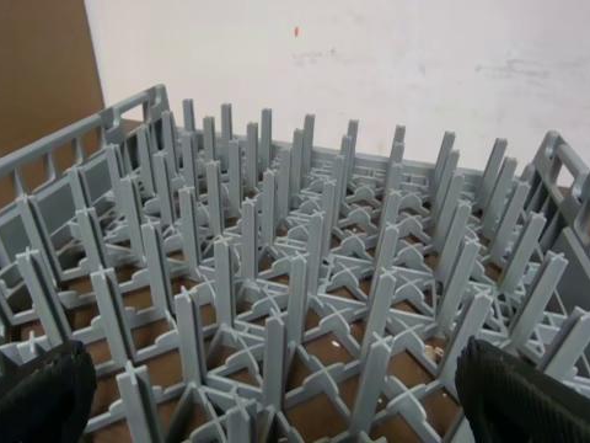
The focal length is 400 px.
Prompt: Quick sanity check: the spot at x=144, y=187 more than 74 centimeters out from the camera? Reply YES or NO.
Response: NO

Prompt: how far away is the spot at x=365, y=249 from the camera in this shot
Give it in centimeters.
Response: Approximately 39.4 centimeters.

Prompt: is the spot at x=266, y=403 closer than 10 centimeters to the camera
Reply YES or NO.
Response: NO

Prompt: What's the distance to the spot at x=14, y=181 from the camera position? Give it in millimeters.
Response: Close to 337 millimeters.

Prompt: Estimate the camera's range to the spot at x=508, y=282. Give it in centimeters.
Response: Somewhere near 34.7 centimeters.

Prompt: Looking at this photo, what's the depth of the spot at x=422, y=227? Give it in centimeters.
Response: 42.4 centimeters, roughly.

